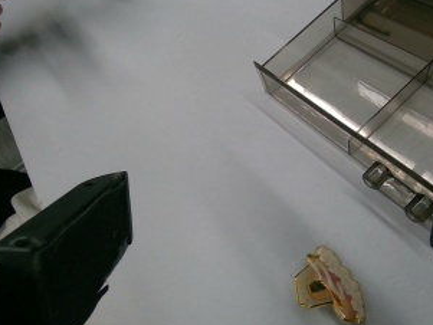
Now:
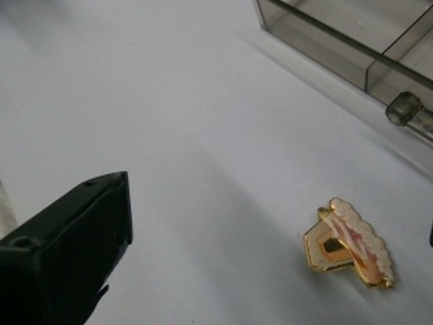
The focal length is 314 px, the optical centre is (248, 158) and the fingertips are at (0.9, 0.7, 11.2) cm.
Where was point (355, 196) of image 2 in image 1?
[337, 245]
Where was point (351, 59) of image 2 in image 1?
[337, 129]
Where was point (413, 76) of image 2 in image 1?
[381, 153]
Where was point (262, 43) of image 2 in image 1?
[266, 105]
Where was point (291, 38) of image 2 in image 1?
[289, 103]
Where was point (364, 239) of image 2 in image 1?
[342, 282]
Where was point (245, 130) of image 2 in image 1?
[248, 181]
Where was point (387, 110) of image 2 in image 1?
[363, 175]
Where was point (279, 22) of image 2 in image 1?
[279, 92]
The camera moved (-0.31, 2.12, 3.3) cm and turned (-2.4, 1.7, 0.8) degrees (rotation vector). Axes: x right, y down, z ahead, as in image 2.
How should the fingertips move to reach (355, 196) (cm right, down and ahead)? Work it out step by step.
Match in image 1: (337, 245)
Lens distortion: small
With the camera's turn undone = (337, 245) rotated by (2.4, -1.7, -0.8) degrees = (327, 229)
Shift in y = 229 - 196 = 33 px
Pixels from centre = 229 - 158 = 71 px
Depth = (focal length × move down - pixels from centre × move ahead) / shift = (314 × 2.12 - 71 × 3.3) / 33 = (665.68 - 234.3) / 33 = 431.38 / 33 = 13.1 cm
Right of the camera = (x - centre x) × depth / focal length = (355 - 248) × 13.1 / 314 = 4.5 cm
Down from the camera = (y - centre y) × depth / focal length = (196 - 158) × 13.1 / 314 = 1.6 cm
From the fingertips = (right, down, depth) - fingertips = (4.5, 1.6, 13.1) - (0.9, 0.7, 11.2) = (3.6, 0.9, 1.9) cm
Between the fingers? maybe
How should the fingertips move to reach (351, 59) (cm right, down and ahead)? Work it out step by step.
Match in image 1: (337, 129)
Lens distortion: small
With the camera's turn undone = (337, 129) rotated by (2.4, -1.7, -0.8) degrees = (327, 115)
Shift in y = 115 - 59 = 56 px
Pixels from centre = 115 - 158 = -43 px
Depth = (focal length × move down - pixels from centre × move ahead) / shift = (314 × 2.12 - (-43) × 3.3) / 56 = (665.68 - (-141.9)) / 56 = 807.58 / 56 = 14.4 cm
Right of the camera = (x - centre x) × depth / focal length = (351 - 248) × 14.4 / 314 = 4.7 cm
Down from the camera = (y - centre y) × depth / focal length = (59 - 158) × 14.4 / 314 = -4.5 cm
From the fingertips = (right, down, depth) - fingertips = (4.7, -4.5, 14.4) - (0.9, 0.7, 11.2) = (3.8, -5.2, 3.2) cm
Between the fingers? no
